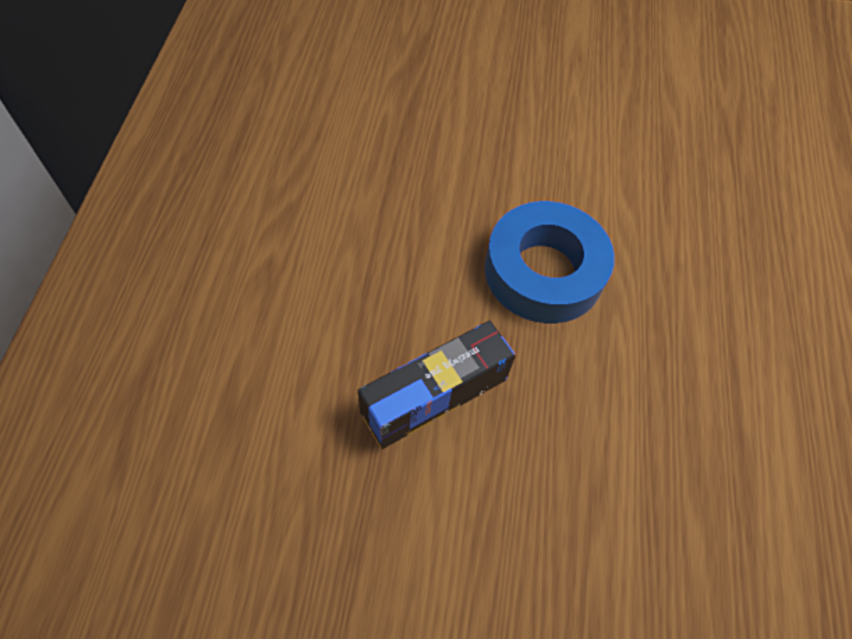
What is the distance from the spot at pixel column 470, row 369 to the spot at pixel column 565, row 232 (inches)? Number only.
3.9
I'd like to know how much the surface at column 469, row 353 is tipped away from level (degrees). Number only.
0
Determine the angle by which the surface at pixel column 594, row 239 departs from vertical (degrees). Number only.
90
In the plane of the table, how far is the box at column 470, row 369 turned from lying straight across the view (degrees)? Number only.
31
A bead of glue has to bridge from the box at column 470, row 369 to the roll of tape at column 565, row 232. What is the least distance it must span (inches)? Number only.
1.0
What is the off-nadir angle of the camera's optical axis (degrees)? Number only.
29
